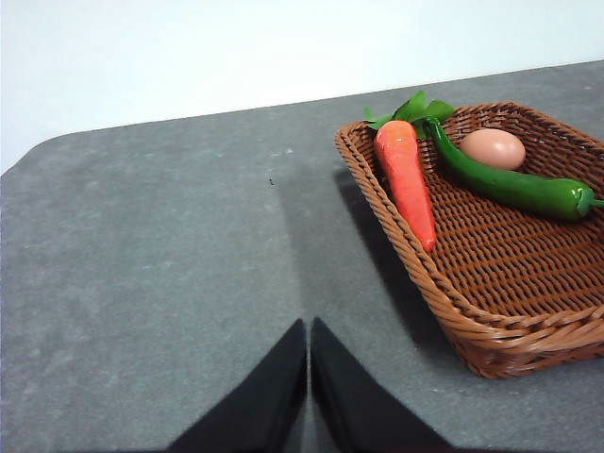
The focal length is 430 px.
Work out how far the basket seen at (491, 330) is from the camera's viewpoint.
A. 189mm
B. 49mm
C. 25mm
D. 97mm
A. 189mm

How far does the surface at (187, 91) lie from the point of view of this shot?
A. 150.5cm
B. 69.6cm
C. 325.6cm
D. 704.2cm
B. 69.6cm

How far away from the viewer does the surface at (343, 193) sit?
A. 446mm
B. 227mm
A. 446mm

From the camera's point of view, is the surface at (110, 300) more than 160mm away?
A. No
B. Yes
B. Yes

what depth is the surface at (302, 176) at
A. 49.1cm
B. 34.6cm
A. 49.1cm

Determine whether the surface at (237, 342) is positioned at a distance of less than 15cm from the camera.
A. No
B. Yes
A. No

